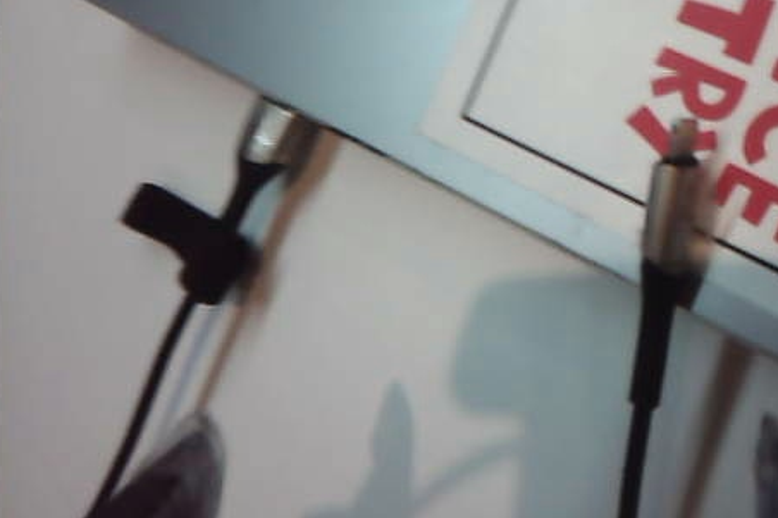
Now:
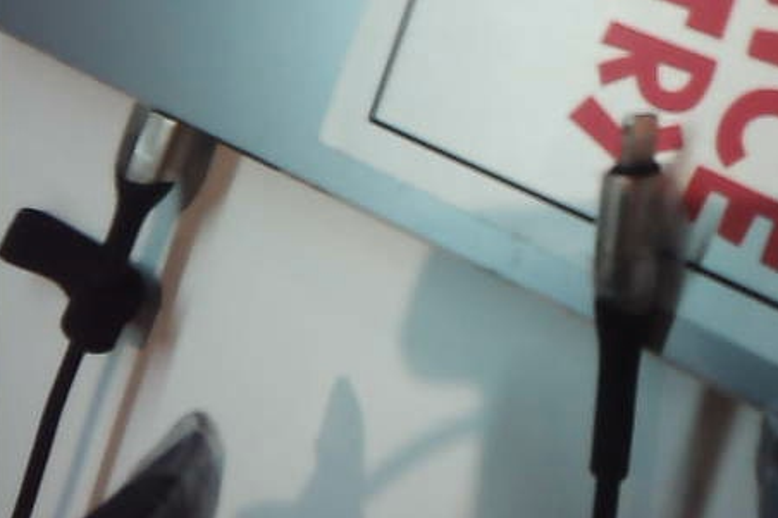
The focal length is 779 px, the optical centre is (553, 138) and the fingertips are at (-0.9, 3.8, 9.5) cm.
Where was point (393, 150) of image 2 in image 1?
[481, 143]
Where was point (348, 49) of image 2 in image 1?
[448, 60]
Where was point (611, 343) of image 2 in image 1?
[653, 297]
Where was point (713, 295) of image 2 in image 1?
[735, 264]
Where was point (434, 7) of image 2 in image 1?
[521, 31]
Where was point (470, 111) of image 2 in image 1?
[546, 113]
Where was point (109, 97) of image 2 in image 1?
[234, 91]
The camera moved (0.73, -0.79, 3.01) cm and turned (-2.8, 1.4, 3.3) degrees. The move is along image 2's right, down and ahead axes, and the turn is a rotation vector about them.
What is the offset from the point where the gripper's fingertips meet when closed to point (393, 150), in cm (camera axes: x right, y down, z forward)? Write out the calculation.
Match in image 1: (481, 143)
Lens distortion: small
Corrected for the turn = (481, 143) rotated by (2.8, -1.4, -3.3) degrees = (461, 110)
Disparity in x = 461 − 393 = 68 px
Pixels from centre = 461 − 553 = -92 px
Depth = (focal length × move right − pixels from centre × move ahead) / disparity = (779 × 0.73 − (-92) × 3.01) / 68 = (568.67 − (-276.92)) / 68 = 845.59 / 68 = 12.4 cm
Right of the camera = (x − centre x) × depth / focal length = (393 − 553) × 12.4 / 779 = -2.5 cm
Down from the camera = (y − centre y) × depth / focal length = (150 − 138) × 12.4 / 779 = 0.2 cm
Offset = (right, down, depth) − fingertips = (-2.5, 0.2, 12.4) − (-0.9, 3.8, 9.5) = (-1.6, -3.6, 2.9) cm
Between the fingers? no
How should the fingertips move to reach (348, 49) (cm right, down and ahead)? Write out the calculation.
Match in image 1: (448, 60)
Lens distortion: small
Corrected for the turn = (448, 60) rotated by (2.8, -1.4, -3.3) degrees = (422, 28)
Disparity in x = 422 − 348 = 74 px
Pixels from centre = 422 − 553 = -131 px
Depth = (focal length × move right − pixels from centre × move ahead) / disparity = (779 × 0.73 − (-131) × 3.01) / 74 = (568.67 − (-394.31)) / 74 = 962.98 / 74 = 13.0 cm
Right of the camera = (x − centre x) × depth / focal length = (348 − 553) × 13.0 / 779 = -3.4 cm
Down from the camera = (y − centre y) × depth / focal length = (49 − 138) × 13.0 / 779 = -1.5 cm
Offset = (right, down, depth) − fingertips = (-3.4, -1.5, 13.0) − (-0.9, 3.8, 9.5) = (-2.5, -5.3, 3.5) cm
Between the fingers? no
